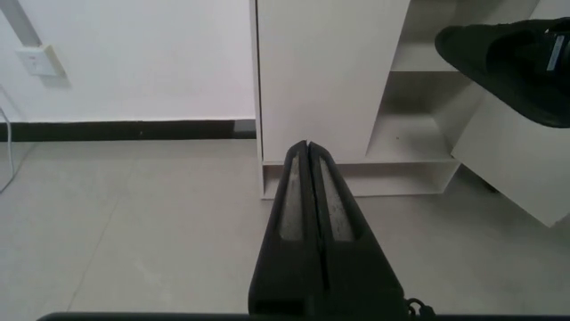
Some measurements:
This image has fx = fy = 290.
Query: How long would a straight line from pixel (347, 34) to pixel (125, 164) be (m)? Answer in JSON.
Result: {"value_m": 0.611}
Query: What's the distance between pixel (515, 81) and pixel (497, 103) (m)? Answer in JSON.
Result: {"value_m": 0.259}
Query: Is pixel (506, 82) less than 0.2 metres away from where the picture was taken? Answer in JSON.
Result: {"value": false}
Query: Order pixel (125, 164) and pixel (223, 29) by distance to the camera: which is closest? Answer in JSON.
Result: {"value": "pixel (223, 29)"}
